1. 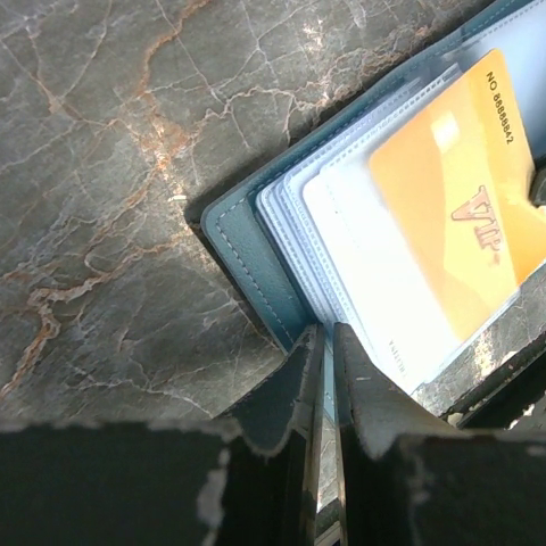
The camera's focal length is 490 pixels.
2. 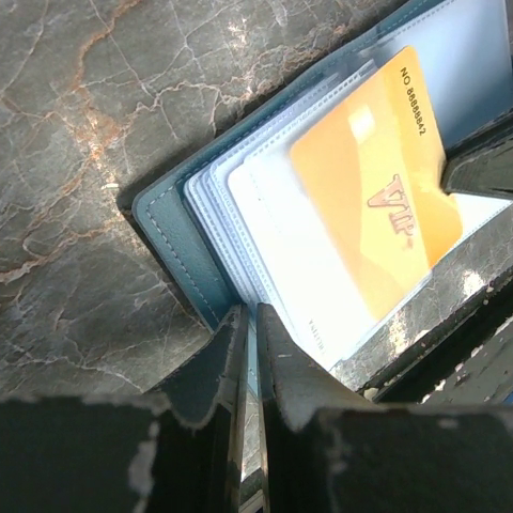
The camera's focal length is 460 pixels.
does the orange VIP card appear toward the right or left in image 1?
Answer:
right
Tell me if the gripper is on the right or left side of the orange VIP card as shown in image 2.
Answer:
left
